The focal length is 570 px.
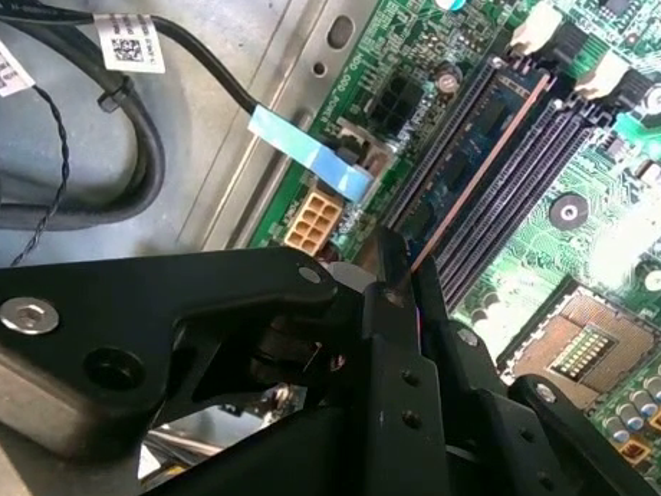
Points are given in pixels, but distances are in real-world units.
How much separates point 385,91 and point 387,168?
0.88 inches

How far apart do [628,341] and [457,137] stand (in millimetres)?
97

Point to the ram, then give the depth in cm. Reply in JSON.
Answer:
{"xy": [484, 148], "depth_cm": 15.8}

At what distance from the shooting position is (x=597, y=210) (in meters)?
0.169

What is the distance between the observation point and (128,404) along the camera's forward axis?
67 millimetres

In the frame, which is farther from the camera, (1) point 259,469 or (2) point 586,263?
(2) point 586,263

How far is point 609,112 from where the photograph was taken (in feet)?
0.460

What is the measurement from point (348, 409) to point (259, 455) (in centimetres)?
1.9

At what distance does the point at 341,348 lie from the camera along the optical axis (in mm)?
112

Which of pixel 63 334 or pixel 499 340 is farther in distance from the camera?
pixel 499 340

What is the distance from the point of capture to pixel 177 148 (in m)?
0.186

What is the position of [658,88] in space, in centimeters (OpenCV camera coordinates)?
(9.1, -4.4, 15.3)

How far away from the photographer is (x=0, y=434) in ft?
0.219

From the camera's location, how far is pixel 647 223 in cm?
17.0

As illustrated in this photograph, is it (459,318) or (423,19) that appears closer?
(423,19)

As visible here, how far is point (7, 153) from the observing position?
18.9cm

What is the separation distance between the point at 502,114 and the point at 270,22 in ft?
0.234

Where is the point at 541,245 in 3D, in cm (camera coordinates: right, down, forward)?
(6.7, -0.1, 17.5)
